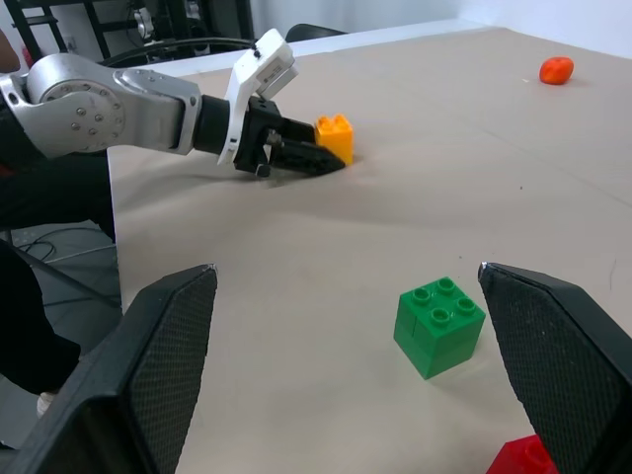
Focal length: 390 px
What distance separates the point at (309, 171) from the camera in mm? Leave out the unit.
362
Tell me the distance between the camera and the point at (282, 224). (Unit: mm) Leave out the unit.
310
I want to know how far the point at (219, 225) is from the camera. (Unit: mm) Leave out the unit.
312
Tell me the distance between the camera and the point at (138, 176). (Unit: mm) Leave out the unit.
376
